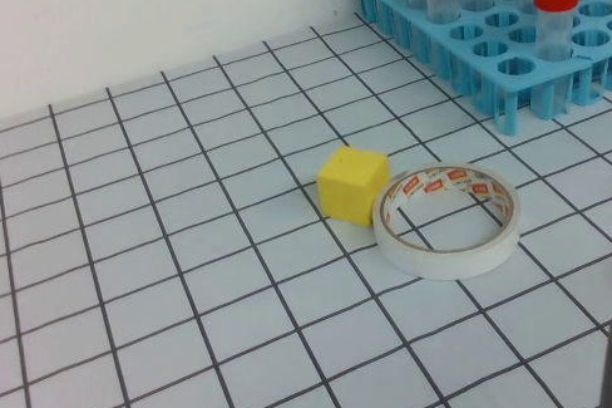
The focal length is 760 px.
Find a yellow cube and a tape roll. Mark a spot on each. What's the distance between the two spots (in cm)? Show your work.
Yellow cube: pixel (351, 180), depth ≈ 47.6 cm
Tape roll: pixel (470, 261), depth ≈ 44.4 cm
Difference in the image plane ≈ 8.5 cm
Depth difference = 47.6 - 44.4 = 3.2 cm
Total distance = sqrt(difference in the image plane^2 + depth difference^2) = sqrt(8.5^2 + 3.2^2) = 9.1 cm
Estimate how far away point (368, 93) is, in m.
0.63
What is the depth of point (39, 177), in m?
0.57
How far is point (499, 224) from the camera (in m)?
0.48
